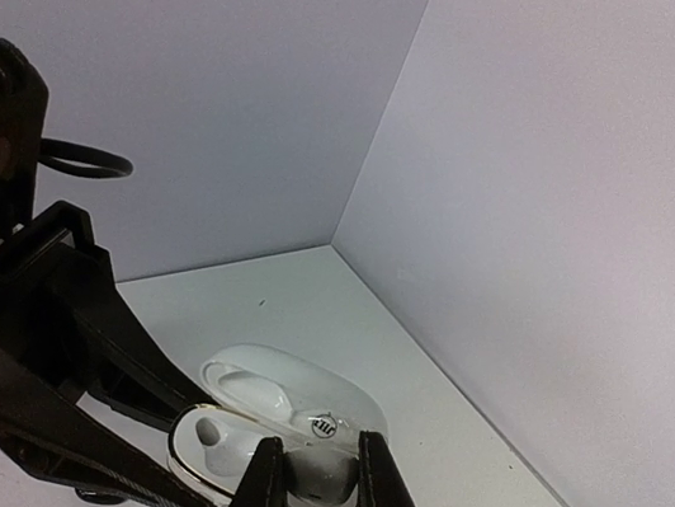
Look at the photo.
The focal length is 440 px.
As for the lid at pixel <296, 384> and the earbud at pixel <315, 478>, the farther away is the lid.
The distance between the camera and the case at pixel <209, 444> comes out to 0.102 m.
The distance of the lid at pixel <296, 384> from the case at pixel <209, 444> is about 0.029 m.
